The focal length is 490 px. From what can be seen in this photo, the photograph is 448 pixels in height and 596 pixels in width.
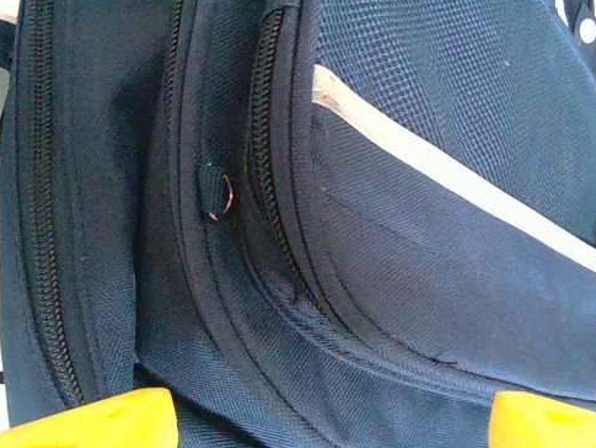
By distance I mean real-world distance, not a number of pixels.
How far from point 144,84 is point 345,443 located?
0.115 metres

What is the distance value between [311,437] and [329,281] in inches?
1.90

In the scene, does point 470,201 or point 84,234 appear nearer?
point 84,234

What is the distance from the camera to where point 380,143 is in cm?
12.7

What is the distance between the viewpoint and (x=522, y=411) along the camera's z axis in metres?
0.077

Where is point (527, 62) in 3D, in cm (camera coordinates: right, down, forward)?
(8.7, -6.1, 18.0)

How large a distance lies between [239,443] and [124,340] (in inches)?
1.67

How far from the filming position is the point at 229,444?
132 millimetres

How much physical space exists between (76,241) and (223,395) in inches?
2.09

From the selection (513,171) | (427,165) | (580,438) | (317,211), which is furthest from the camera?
(513,171)

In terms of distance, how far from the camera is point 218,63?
0.117 metres

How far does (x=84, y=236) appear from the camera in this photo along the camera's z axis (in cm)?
12.4

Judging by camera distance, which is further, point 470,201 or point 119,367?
point 470,201

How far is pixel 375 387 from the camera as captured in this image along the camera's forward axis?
13.9cm

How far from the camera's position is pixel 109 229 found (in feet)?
0.416

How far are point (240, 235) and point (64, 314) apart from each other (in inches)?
1.82

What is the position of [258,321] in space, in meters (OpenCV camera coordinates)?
(-0.010, 0.024, 0.121)

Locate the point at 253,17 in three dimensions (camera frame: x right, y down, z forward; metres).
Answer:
(-0.011, -0.051, 0.121)

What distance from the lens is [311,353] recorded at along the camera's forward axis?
12.8 centimetres

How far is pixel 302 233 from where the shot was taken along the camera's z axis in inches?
4.36

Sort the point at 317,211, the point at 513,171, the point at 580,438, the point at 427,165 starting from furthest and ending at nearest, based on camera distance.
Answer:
the point at 513,171
the point at 427,165
the point at 317,211
the point at 580,438

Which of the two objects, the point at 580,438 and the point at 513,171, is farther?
the point at 513,171
